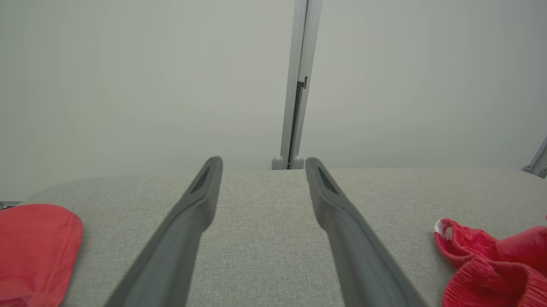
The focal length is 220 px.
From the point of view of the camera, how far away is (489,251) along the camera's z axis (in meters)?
0.23

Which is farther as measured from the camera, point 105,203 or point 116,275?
point 105,203

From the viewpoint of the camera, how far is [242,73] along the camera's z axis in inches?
24.03

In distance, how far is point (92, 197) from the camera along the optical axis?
334 millimetres

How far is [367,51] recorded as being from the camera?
2.055 feet

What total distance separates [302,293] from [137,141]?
659 mm

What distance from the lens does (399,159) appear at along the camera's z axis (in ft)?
2.66

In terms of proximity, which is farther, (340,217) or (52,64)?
(52,64)

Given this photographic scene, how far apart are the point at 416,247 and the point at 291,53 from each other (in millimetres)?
534

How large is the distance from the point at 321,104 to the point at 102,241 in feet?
2.02

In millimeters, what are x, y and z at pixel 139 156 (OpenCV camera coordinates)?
(-428, 8, 685)

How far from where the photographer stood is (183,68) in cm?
58.4

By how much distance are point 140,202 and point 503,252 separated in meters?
0.44

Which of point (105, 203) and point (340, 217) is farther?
point (105, 203)

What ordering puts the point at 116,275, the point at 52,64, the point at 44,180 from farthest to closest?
the point at 44,180 → the point at 52,64 → the point at 116,275

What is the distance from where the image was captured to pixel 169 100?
0.62 metres

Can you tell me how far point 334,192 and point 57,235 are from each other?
294 millimetres

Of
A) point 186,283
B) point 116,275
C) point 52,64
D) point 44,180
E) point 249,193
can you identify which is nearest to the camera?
point 186,283

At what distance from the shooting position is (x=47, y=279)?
7.48 inches

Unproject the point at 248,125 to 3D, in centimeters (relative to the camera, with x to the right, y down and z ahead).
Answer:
(-7.7, -9.1, 68.1)

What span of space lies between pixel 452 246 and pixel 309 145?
52.7 centimetres

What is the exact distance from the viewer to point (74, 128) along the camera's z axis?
62.1 centimetres

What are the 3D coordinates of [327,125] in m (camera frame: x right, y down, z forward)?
(0.178, -0.094, 0.721)
